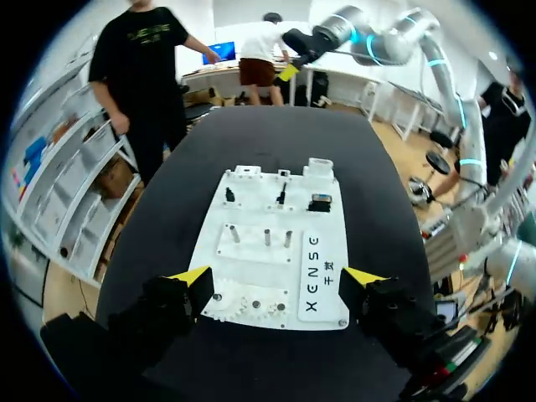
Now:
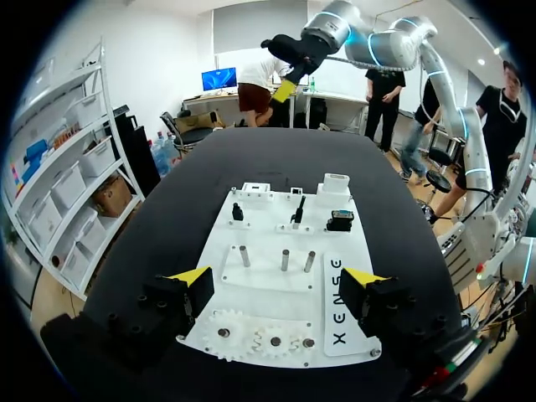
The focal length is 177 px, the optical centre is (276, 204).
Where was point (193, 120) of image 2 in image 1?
[191, 96]
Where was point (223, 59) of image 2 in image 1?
[222, 32]
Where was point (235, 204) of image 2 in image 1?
[228, 188]
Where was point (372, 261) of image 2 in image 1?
[347, 241]
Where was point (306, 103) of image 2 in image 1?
[307, 76]
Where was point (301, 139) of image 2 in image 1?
[295, 118]
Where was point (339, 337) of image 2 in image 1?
[311, 305]
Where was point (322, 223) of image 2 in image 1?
[305, 203]
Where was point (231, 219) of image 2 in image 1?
[225, 200]
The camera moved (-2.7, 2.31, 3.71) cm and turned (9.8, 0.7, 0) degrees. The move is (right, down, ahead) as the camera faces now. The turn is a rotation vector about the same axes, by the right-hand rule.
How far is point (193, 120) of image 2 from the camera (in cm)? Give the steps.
Match in image 1: (191, 96)
Lens distortion: too large to triangulate
Depth by eye ≈ 126.1 cm
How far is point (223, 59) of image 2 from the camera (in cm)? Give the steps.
Match in image 1: (222, 32)
Lens distortion: too large to triangulate
Depth by eye ≈ 217.0 cm
